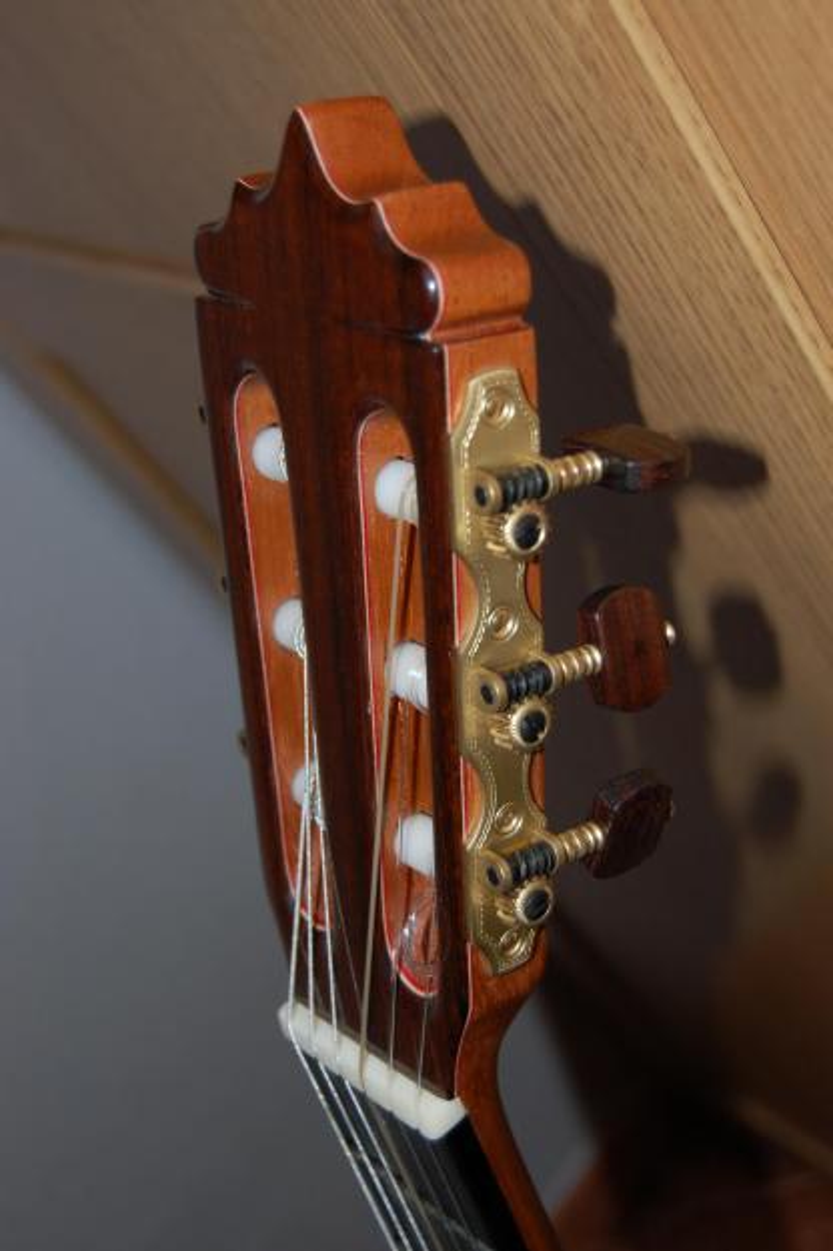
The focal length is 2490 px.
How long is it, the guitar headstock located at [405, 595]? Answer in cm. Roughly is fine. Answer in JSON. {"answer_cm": 19}
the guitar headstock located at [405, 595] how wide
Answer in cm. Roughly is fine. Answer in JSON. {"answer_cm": 8}
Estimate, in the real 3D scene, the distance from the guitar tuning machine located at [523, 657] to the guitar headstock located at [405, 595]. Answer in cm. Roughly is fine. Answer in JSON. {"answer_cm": 4}
